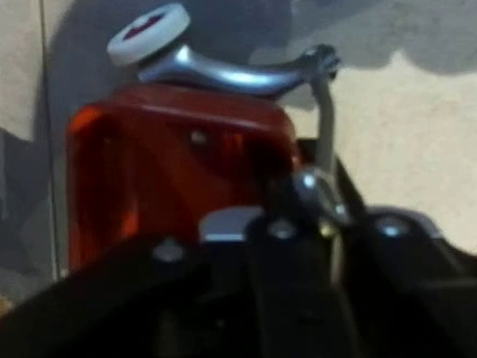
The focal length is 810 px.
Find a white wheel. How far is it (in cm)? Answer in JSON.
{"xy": [161, 25], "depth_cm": 17.1}
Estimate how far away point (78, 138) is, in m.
0.162
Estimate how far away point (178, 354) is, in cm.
12.3
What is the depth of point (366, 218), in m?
0.131
